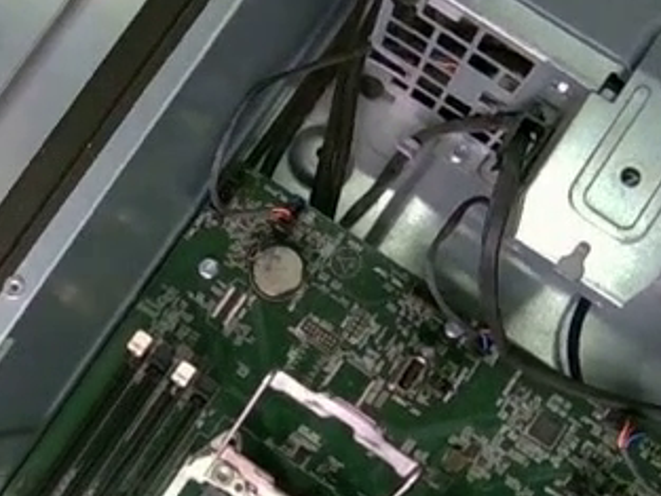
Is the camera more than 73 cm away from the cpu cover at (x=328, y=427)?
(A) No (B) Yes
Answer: A
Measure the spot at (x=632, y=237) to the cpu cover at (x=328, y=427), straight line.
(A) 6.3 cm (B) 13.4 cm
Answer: B
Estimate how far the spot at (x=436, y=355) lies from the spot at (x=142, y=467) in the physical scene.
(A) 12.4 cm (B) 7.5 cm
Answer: A
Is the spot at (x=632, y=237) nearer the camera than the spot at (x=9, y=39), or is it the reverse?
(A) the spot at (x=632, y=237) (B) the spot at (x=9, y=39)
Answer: A
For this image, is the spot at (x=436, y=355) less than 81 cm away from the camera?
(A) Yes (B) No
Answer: A
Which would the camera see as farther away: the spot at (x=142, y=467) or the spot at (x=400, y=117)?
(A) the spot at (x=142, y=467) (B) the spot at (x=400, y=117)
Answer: B
